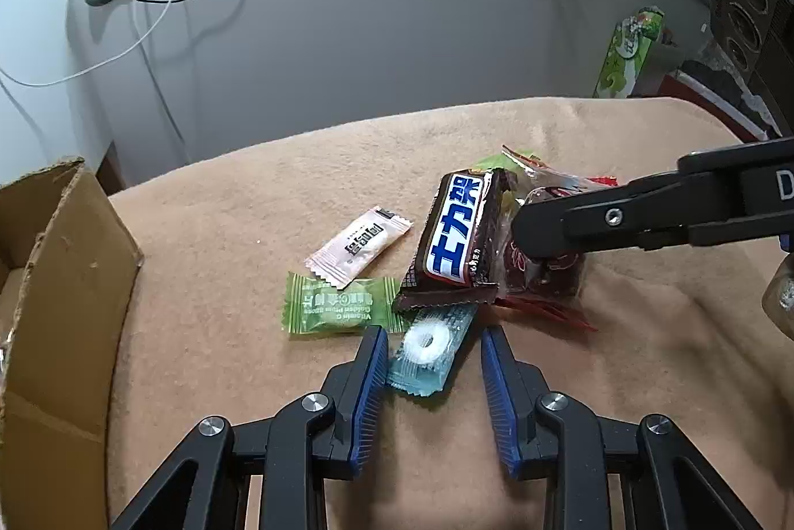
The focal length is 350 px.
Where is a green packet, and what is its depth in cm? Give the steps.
Position in the image: (315, 307)
Opposite edges: (284, 303), (391, 308)
Apparent size = sqrt((391 - 284)**2 + (308 - 303)**2) = 107 px
Real size ~ 4.2 cm
Depth = focal length * real size / apparent size = 350 * 4.2 / 107 = 13.7 cm
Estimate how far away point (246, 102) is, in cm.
51.3
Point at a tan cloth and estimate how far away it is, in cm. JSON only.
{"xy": [433, 527], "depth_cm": 8.6}
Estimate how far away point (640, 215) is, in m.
0.085
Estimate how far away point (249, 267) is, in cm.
14.0
